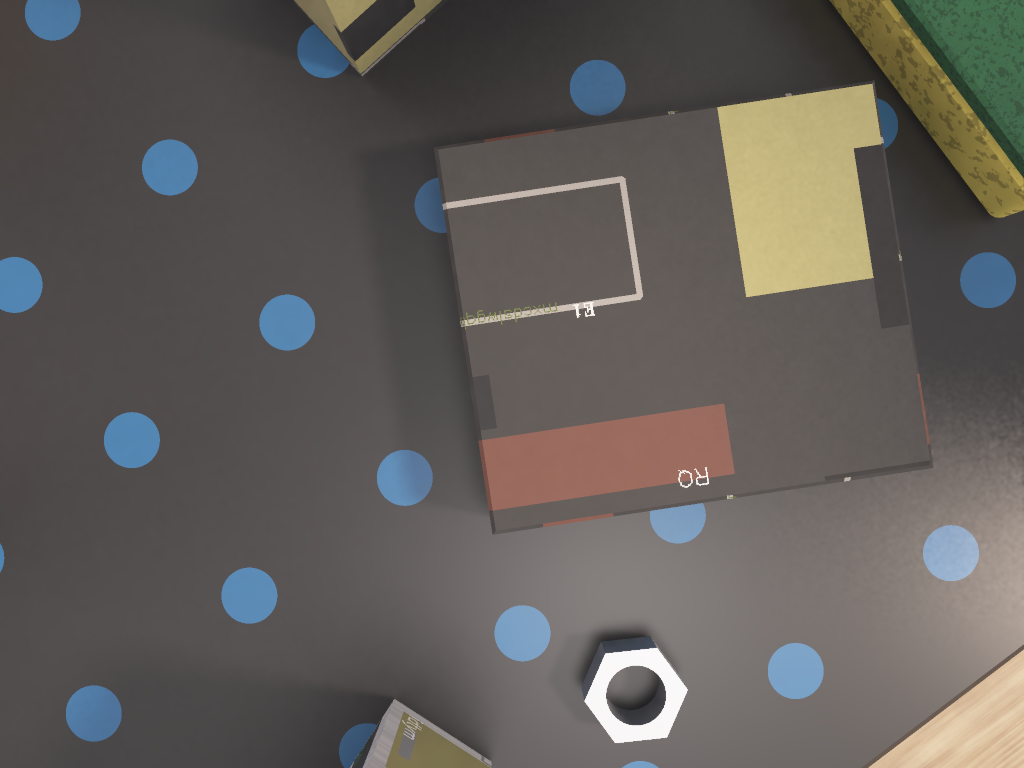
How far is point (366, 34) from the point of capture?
0.200 meters

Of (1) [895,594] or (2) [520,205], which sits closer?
(2) [520,205]

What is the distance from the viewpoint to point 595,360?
0.192 m

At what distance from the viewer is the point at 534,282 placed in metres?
0.192

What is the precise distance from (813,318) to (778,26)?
73 mm

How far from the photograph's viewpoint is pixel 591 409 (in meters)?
0.192

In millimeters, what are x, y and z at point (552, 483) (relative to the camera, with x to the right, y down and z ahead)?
(8, 20, 192)

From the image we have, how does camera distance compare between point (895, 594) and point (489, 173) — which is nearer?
point (489, 173)

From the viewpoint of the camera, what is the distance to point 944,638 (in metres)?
0.219

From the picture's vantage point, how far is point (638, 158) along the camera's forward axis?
192mm

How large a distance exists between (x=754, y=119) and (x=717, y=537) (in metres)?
0.091

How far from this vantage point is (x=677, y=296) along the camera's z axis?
19.2 cm

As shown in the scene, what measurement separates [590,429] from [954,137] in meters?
0.102

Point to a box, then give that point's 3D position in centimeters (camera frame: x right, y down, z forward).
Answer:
(683,307), at (3.4, -1.5, 19.2)

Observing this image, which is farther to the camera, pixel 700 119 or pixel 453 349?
pixel 453 349

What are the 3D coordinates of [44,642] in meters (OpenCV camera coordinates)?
(-0.105, 0.058, 0.219)

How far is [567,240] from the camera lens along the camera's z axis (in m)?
0.192

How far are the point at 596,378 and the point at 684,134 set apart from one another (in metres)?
0.051
